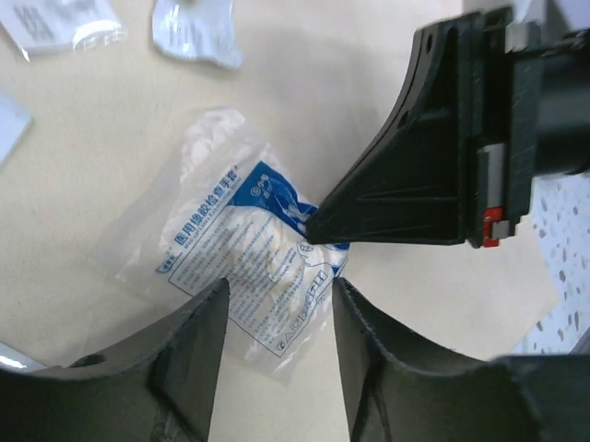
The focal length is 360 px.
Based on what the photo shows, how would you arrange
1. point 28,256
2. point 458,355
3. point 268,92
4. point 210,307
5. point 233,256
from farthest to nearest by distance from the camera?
point 268,92 > point 233,256 > point 28,256 > point 210,307 > point 458,355

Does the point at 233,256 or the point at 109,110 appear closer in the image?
the point at 109,110

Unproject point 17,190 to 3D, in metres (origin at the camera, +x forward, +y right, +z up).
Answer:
(0.139, -0.110, 0.013)

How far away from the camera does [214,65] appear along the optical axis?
7.85 inches

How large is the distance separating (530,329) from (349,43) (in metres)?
0.356

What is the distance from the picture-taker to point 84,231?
150 millimetres

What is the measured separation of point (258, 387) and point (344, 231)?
0.094m

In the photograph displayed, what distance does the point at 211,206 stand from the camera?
18.6cm

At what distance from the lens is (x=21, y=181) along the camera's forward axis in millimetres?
140

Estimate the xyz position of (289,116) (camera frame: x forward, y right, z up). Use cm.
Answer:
(22.7, -0.8, 6.8)

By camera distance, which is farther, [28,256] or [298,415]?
[298,415]

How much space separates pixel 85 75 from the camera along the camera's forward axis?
0.159m

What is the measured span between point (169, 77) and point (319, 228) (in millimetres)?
111

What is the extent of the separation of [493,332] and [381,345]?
31.9 centimetres

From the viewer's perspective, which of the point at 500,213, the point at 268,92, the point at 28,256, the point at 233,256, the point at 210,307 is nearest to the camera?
the point at 210,307

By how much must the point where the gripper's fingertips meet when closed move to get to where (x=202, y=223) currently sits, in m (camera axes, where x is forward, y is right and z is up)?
(0.034, -0.042, 0.025)

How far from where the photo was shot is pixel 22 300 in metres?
0.135

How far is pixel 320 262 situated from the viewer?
0.734 feet

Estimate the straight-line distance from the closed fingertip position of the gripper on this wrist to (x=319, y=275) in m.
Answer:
0.077

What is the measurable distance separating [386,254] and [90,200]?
0.192m

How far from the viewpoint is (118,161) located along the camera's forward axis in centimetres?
16.2

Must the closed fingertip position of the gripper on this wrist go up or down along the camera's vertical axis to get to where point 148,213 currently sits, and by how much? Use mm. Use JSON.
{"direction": "up", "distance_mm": 29}

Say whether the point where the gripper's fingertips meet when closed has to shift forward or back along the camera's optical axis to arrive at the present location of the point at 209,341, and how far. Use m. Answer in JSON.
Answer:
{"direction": "back", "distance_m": 0.037}

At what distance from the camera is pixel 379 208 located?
0.596 feet

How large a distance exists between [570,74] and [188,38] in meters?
0.183

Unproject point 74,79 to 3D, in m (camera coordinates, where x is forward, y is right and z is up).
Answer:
(0.156, -0.100, 0.063)

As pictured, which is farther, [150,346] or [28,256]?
[28,256]
